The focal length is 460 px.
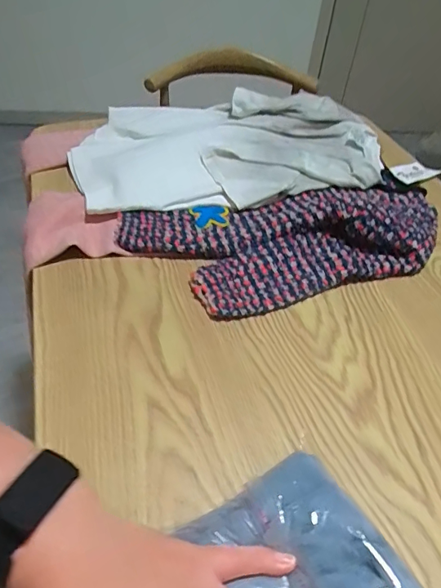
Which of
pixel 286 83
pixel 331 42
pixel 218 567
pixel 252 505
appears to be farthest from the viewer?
pixel 331 42

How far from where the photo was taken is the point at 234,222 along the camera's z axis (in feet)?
1.826

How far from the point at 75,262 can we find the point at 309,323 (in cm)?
26.0

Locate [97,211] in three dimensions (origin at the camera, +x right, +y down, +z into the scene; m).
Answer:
(-0.148, -0.099, 0.553)

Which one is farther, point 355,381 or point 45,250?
point 45,250

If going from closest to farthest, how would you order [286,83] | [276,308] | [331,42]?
[276,308] → [286,83] → [331,42]

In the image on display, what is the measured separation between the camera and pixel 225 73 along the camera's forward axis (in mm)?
1212

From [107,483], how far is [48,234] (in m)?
0.310

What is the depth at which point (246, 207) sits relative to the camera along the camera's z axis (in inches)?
22.70

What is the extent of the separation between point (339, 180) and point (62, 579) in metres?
0.551

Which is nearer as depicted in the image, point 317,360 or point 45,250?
point 317,360

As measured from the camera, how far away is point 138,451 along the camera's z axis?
0.359 m

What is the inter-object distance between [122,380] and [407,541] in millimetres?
250

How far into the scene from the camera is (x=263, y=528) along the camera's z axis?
27.9cm

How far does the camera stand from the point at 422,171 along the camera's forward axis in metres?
0.737

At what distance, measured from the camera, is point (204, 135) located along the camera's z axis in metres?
0.664

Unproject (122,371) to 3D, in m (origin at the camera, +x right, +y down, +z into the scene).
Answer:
(-0.087, 0.068, 0.409)

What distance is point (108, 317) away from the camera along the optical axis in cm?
45.2

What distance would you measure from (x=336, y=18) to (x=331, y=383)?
2.601 m

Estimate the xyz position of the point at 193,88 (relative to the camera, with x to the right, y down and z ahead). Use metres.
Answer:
(-0.069, -0.535, 1.201)

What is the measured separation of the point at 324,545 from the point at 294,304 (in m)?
0.255

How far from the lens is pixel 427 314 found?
0.490m

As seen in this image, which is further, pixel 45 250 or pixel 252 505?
pixel 45 250
